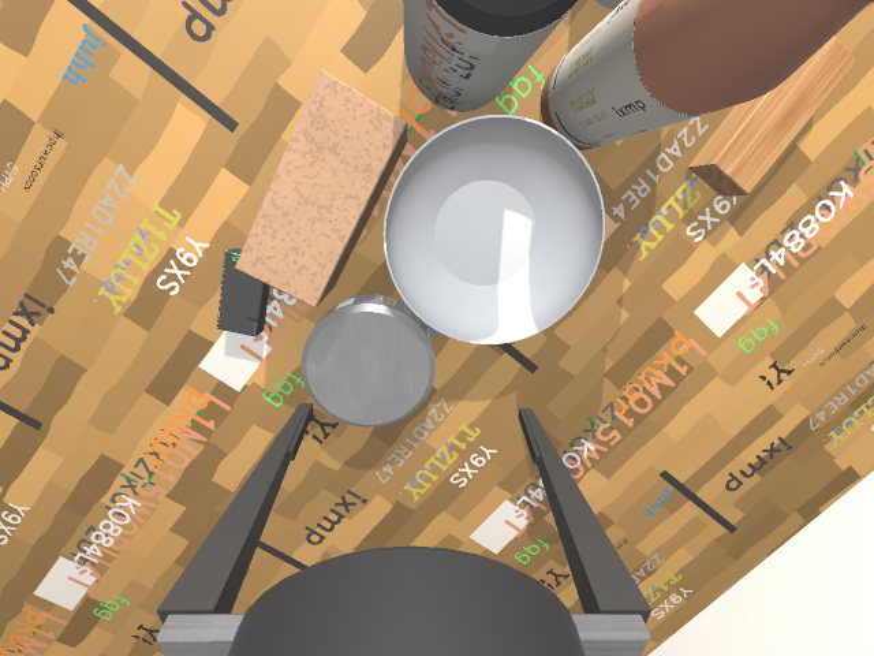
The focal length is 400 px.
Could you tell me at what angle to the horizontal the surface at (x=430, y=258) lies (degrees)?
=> 23
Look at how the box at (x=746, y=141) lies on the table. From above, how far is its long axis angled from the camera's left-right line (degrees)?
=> 56
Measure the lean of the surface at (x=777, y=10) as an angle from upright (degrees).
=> 23
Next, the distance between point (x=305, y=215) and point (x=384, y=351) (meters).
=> 0.09
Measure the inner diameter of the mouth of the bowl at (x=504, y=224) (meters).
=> 0.13
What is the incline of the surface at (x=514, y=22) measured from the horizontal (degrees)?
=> 44
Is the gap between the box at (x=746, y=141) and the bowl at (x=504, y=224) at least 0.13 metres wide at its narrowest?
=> no
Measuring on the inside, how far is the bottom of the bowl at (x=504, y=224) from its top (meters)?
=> 0.03
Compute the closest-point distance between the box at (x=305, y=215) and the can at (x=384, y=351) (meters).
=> 0.01
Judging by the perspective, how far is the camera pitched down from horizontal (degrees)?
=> 72
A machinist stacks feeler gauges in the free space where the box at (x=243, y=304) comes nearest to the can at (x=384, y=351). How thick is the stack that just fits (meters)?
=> 0.03
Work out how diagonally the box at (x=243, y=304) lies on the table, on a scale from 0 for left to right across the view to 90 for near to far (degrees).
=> 76
